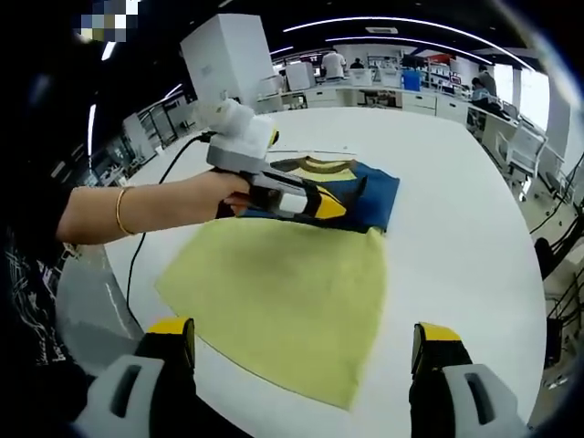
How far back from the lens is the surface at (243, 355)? 18.3 centimeters
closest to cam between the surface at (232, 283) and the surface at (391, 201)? The surface at (232, 283)
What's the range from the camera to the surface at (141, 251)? 36.1 centimeters
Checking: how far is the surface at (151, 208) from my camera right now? 15.4 centimeters
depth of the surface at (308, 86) 186.0 centimeters
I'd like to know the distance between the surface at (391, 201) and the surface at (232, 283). 28.2 centimeters
